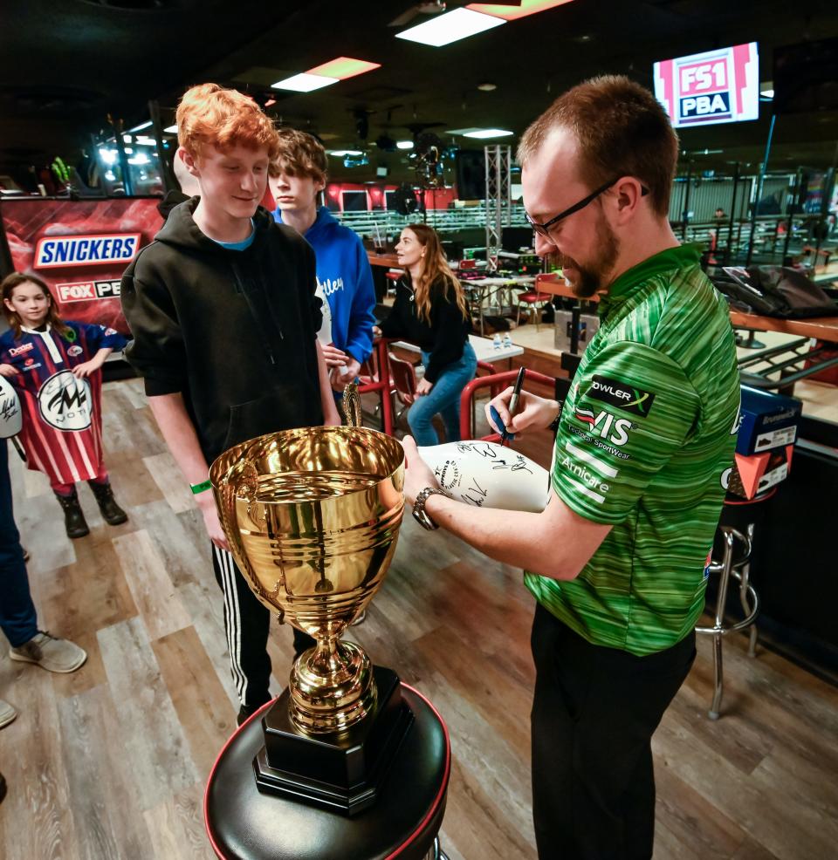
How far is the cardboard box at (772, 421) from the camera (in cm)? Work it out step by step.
Opposite edges: (747, 385), (747, 456)
True size ≈ 21.4 cm
Size in pixels = 456 - 385 = 71 px
Focal length ≈ 570 px
Depth = focal length × true size / size in pixels = 570 × 21.4 / 71 = 171.8 cm
